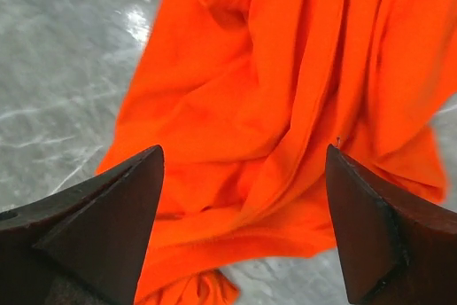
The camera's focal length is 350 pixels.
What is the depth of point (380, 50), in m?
0.224
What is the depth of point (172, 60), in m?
0.260
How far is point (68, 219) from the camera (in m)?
0.076
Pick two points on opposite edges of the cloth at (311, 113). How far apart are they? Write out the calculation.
Physical size ~ 21.3 cm
Edge pixels: (120, 113), (433, 113)
Size in the image = 433 - 120 = 313 px
